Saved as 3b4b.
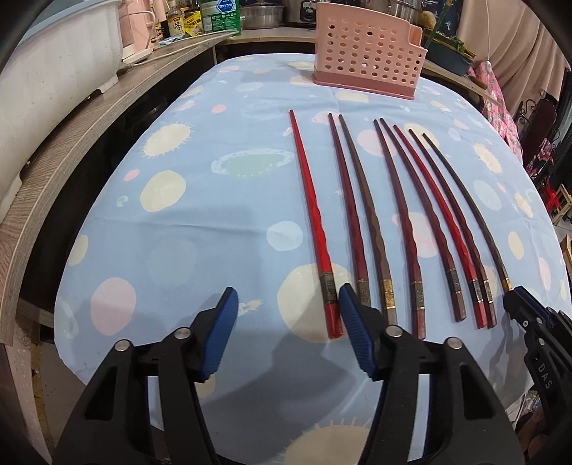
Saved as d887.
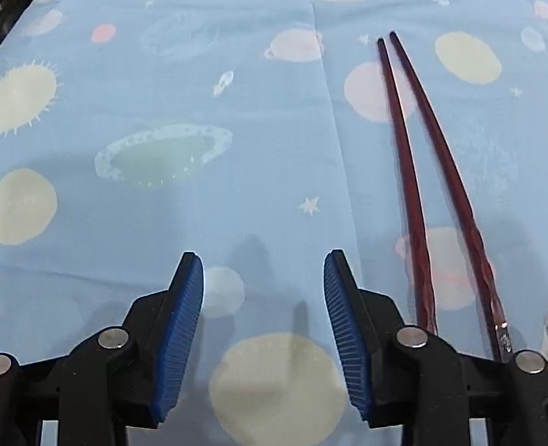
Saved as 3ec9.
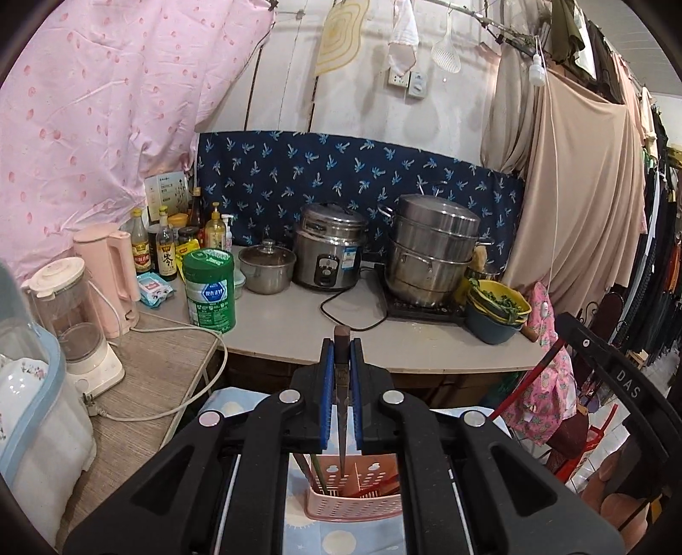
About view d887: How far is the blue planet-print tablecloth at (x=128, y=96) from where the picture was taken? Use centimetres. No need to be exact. 23
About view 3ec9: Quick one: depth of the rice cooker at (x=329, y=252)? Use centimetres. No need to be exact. 81
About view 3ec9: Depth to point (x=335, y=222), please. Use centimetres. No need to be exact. 79
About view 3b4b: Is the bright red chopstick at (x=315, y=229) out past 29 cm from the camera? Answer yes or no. No.
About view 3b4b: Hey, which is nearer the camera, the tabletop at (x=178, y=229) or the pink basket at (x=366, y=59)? tabletop
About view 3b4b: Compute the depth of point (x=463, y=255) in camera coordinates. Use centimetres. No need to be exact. 14
